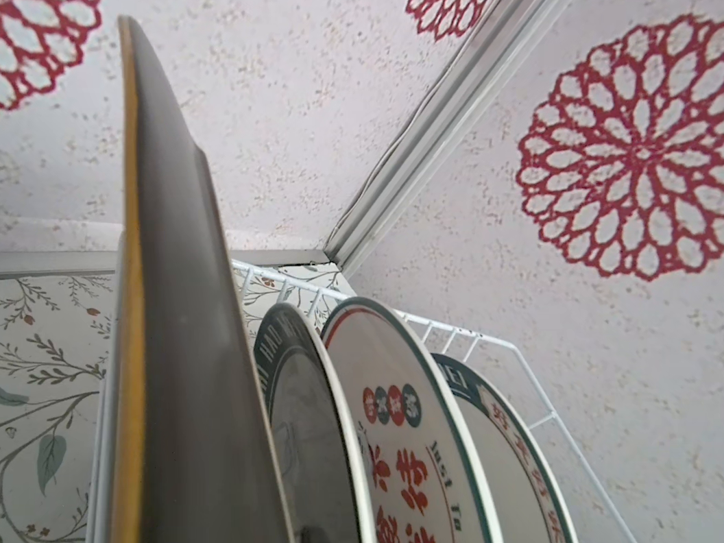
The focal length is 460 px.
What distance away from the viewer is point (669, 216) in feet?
1.530

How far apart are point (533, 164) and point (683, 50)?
135mm

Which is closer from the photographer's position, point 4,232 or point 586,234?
point 4,232

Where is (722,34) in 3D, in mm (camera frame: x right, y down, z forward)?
(280, -177, 444)

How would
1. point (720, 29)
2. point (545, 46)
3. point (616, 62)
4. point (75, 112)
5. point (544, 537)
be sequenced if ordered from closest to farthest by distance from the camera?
point (544, 537) < point (75, 112) < point (720, 29) < point (616, 62) < point (545, 46)

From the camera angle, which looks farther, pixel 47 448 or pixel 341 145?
pixel 341 145

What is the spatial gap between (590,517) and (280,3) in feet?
1.731

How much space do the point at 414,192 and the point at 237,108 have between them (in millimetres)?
269

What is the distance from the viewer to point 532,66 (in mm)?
523

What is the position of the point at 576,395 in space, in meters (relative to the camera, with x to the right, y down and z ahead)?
(0.206, 0.117, 0.508)

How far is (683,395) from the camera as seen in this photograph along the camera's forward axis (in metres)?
0.462

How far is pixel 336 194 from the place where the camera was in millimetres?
577

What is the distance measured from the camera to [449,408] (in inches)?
6.22

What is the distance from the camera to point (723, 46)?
1.458ft

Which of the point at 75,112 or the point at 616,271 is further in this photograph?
the point at 616,271

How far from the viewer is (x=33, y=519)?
20.2cm

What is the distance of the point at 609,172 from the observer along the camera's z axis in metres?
0.489

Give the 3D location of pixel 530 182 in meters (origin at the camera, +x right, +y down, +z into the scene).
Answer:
(0.166, -0.085, 0.527)

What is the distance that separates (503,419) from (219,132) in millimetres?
307

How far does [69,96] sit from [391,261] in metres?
0.420

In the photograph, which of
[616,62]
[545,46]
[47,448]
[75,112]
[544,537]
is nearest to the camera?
[544,537]

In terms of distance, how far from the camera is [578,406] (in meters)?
0.507

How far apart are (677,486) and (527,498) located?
33.9 centimetres
